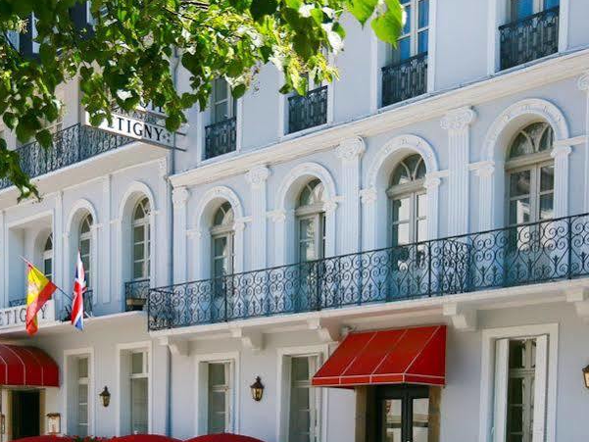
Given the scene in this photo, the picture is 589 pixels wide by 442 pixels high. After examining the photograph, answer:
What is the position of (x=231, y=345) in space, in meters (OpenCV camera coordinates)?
(-1.14, 2.27, 21.19)

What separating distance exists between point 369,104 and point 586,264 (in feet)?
16.2

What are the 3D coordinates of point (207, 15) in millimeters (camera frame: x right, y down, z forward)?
(-741, -1745, 9920)

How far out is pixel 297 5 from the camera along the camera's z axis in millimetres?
6667

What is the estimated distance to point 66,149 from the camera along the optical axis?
83.9 feet

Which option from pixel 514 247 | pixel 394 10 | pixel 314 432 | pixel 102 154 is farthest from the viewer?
pixel 102 154

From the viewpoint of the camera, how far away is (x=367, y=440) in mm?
18563

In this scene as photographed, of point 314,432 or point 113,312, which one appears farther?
point 113,312

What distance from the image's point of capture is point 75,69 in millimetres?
9985

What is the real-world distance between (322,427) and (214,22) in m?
10.8

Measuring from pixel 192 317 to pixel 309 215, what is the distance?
320cm

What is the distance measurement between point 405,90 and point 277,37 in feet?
29.1

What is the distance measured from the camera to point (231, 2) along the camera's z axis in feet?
22.6

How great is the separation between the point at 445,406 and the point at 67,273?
11072 millimetres

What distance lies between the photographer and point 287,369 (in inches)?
796

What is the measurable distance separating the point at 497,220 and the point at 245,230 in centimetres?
569

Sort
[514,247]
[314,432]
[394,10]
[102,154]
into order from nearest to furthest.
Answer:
1. [394,10]
2. [514,247]
3. [314,432]
4. [102,154]

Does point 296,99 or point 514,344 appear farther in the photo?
point 296,99

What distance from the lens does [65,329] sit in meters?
25.4

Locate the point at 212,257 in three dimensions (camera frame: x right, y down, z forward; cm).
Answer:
(-156, 69, 2208)

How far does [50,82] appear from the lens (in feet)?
29.6

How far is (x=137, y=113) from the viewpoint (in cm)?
2136

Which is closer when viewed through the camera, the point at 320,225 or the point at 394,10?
the point at 394,10
